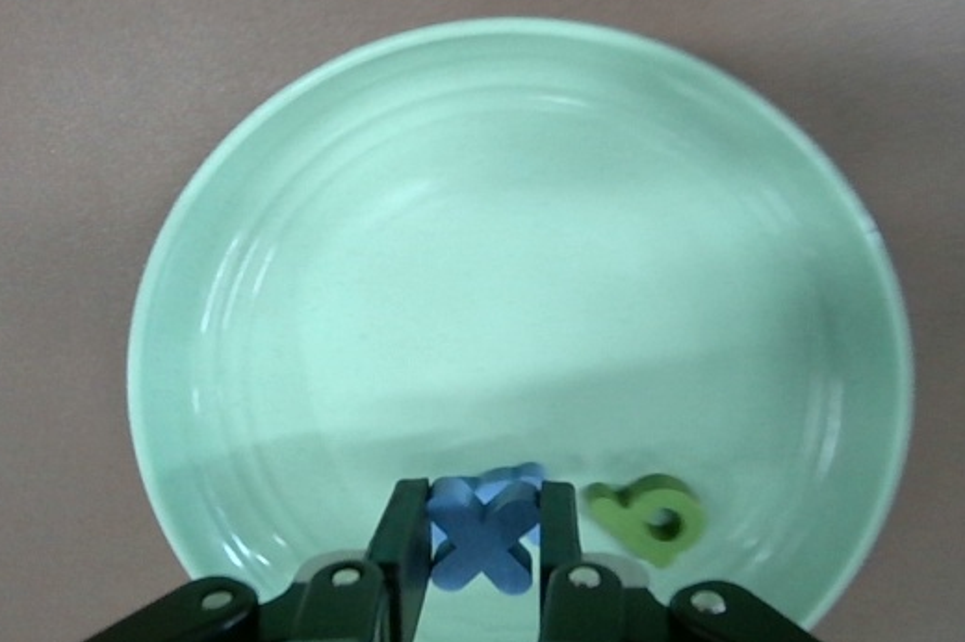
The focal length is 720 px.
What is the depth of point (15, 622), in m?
0.23
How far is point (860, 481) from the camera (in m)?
0.19
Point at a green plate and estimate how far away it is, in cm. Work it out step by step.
Position in the image: (498, 242)
Edge pixels: (140, 294), (905, 334)
Apparent size = √((905 - 140)² + (334 - 294)²) = 766 px
True size ≈ 18.8 cm
Distance from the camera = focal length · true size / apparent size = 720 · 18.8 / 766 = 17.7 cm
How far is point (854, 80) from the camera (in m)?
0.19
